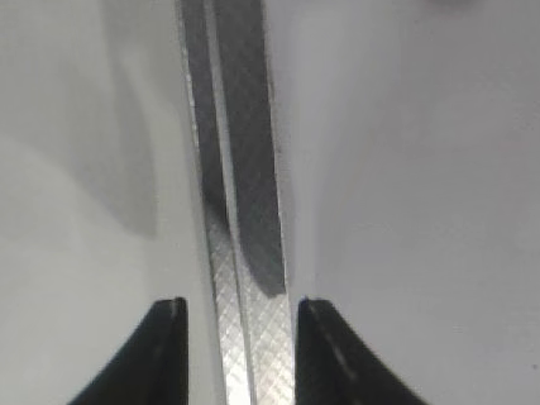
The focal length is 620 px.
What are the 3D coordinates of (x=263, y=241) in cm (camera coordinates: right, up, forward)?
(-0.1, -0.9, 13.9)

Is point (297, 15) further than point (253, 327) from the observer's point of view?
No

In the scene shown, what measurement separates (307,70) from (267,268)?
0.045 meters

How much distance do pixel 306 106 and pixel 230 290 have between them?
0.149ft

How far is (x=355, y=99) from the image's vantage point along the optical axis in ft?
0.430

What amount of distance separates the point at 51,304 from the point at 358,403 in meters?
0.084

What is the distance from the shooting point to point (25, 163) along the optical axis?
5.11 inches

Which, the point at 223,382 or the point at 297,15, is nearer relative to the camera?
the point at 297,15

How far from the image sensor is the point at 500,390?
6.16 inches

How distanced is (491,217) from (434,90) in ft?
0.105

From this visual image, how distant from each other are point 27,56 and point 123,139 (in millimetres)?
25

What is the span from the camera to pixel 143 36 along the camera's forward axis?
4.89 inches

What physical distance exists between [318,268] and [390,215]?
0.79 inches

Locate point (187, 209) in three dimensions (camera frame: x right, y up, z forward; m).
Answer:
(-0.018, -0.002, 0.137)

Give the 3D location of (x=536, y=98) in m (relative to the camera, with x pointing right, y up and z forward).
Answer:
(0.056, 0.022, 0.135)

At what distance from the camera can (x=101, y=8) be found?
0.399 ft

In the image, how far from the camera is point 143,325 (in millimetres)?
103

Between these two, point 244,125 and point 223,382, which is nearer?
point 244,125

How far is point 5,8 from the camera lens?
12.0cm

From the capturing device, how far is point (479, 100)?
0.134 meters

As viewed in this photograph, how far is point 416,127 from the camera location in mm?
134
